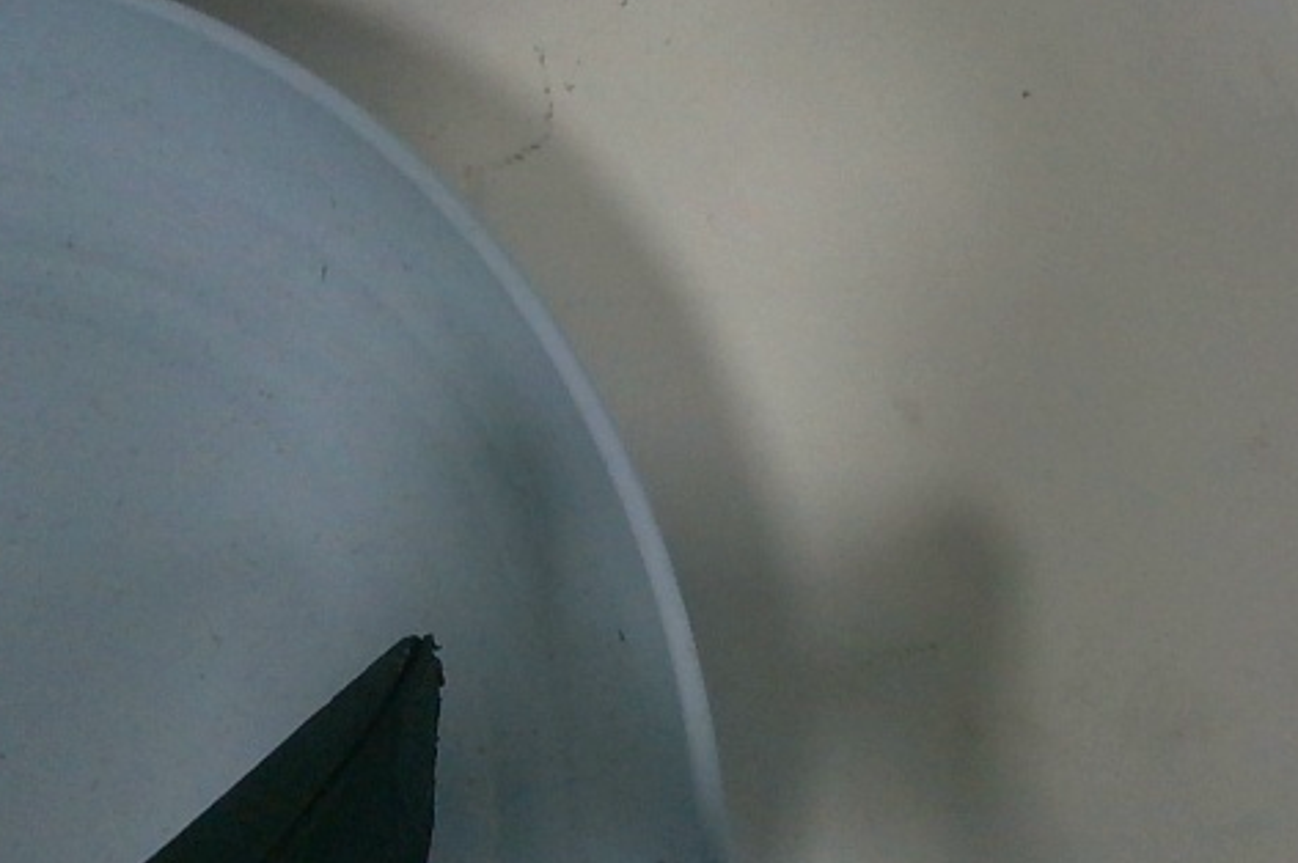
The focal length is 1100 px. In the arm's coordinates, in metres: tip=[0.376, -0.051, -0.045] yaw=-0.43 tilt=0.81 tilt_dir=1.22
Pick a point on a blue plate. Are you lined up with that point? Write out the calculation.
Blue plate: pixel (229, 419)
Where the gripper would land if lowered vertically: (839, 661)
Error right in the image ≈ -0.075 m
Error up in the image ≈ 0.027 m
Image right, in the arm's axes = (cos(yaw), sin(yaw)) = (cos(-0.43), sin(-0.43)) = (0.909, -0.417)
Image up, in the arm's axes = (-sin(yaw), cos(yaw)) = (0.417, 0.909)
Move = error right · image right + error up · image up = -0.075 · (0.909, -0.417) + 0.027 · (0.417, 0.909) = (-0.057, 0.056) m
Target = tip + move = (0.376, -0.051) + (-0.057, 0.056) = (0.319, 0.005) m
Distance to move = √((-0.057)² + 0.056²) = 0.080 m
Lined up (within 0.02 m)? 0.080 ≥ 0.02, so no
